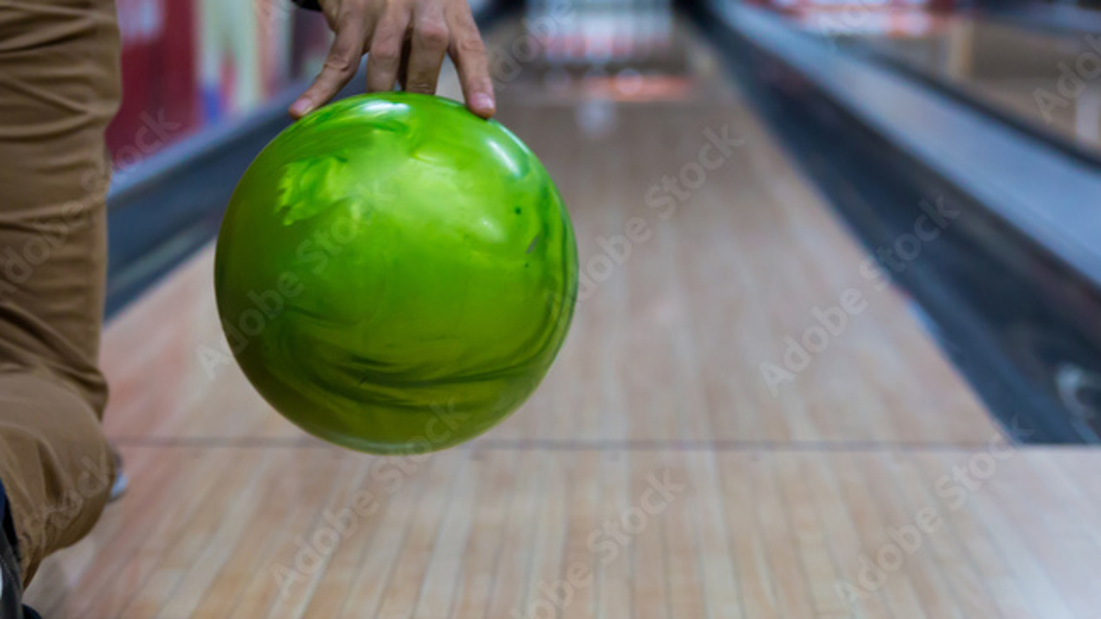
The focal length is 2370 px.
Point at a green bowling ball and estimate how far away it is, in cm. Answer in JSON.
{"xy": [396, 273], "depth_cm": 139.9}
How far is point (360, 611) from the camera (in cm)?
172.9
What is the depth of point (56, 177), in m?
1.516
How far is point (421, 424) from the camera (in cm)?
146.0
